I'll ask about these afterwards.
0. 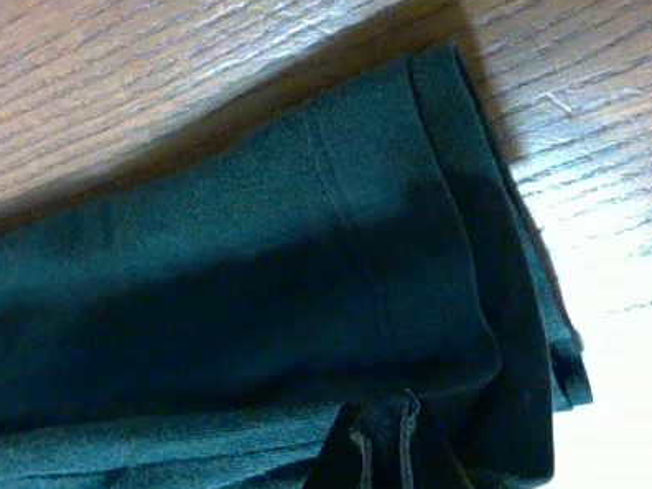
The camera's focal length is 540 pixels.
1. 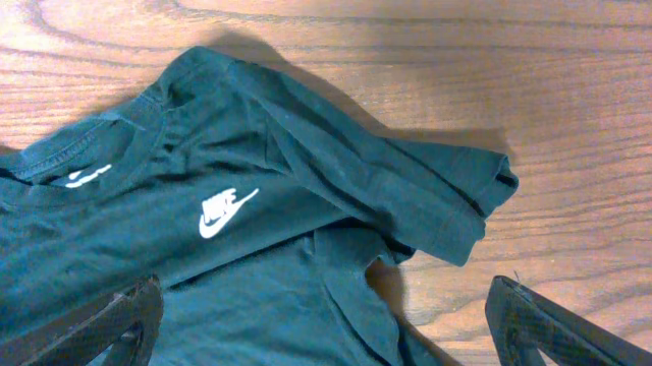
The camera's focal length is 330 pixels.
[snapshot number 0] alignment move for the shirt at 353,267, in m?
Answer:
Left: 0.008 m, then up: 0.009 m.
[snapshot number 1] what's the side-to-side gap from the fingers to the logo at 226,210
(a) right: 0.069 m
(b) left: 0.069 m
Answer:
b
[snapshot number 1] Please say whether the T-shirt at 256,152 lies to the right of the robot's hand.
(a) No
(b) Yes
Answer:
a
